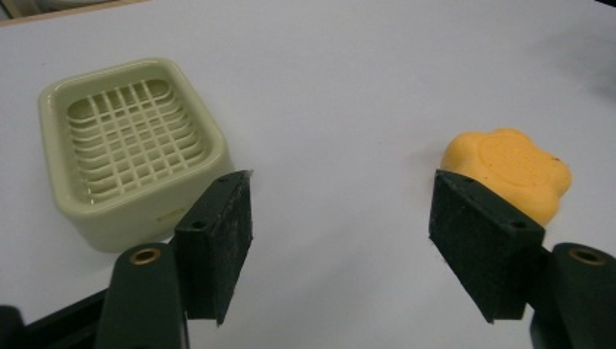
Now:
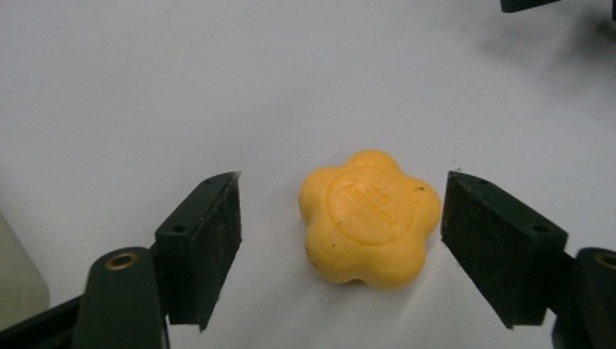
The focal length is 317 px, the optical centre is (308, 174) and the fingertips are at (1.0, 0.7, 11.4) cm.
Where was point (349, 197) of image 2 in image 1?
[497, 153]
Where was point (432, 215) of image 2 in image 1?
[566, 179]
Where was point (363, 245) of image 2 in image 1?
[511, 184]
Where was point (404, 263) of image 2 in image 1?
[543, 204]
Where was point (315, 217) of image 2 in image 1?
[468, 160]
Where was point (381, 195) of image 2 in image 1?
[522, 156]
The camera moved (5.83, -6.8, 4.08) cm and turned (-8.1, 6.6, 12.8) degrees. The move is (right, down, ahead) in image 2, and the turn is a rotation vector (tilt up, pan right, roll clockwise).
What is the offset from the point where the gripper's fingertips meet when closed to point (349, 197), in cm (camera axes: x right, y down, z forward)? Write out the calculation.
Match in image 1: (497, 153)
Lens distortion: small
With the camera's turn undone = (497, 153) rotated by (8.1, -6.6, -12.8) degrees = (441, 74)
Disparity in y = 74 - 197 = -123 px
Pixels from centre = 74 - 174 = -100 px
Depth = (focal length · move down - pixels from centre · move ahead) / disparity = (317 · (-6.8) - (-100) · 4.08) / (-123) = (-2155.6 - (-408)) / (-123) = -1747.6 / (-123) = 14.2 cm
Right of the camera = (x - centre x) · depth / focal length = (349 - 308) · 14.2 / 317 = 1.8 cm
Down from the camera = (y - centre y) · depth / focal length = (197 - 174) · 14.2 / 317 = 1.0 cm
From the fingertips = (right, down, depth) - fingertips = (1.8, 1.0, 14.2) - (1.0, 0.7, 11.4) = (0.8, 0.3, 2.8) cm
Would the fingertips close on that exact spot? no
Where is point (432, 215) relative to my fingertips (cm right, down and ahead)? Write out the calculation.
Match in image 1: (566, 179)
Lens distortion: small
With the camera's turn undone = (566, 179) rotated by (8.1, -6.6, -12.8) degrees = (505, 86)
Disparity in y = 86 - 215 = -129 px
Pixels from centre = 86 - 174 = -88 px
Depth = (focal length · move down - pixels from centre · move ahead) / disparity = (317 · (-6.8) - (-88) · 4.08) / (-129) = (-2155.6 - (-359.04)) / (-129) = -1796.56 / (-129) = 13.9 cm
Right of the camera = (x - centre x) · depth / focal length = (432 - 308) · 13.9 / 317 = 5.4 cm
Down from the camera = (y - centre y) · depth / focal length = (215 - 174) · 13.9 / 317 = 1.8 cm
From the fingertips = (right, down, depth) - fingertips = (5.4, 1.8, 13.9) - (1.0, 0.7, 11.4) = (4.4, 1.1, 2.5) cm
Would the fingertips close on that exact spot? no
